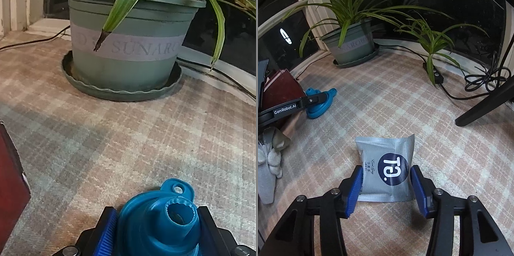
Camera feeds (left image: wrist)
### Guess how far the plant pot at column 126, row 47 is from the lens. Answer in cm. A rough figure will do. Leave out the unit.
18

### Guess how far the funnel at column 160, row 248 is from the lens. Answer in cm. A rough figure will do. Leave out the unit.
9

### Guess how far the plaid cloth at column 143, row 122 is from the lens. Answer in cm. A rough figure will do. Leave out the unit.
20

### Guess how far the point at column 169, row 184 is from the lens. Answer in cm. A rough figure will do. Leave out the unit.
14

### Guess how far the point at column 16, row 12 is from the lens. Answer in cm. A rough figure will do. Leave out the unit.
35

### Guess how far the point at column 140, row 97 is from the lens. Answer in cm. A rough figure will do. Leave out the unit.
22

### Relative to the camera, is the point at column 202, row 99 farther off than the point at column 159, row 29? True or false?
True.

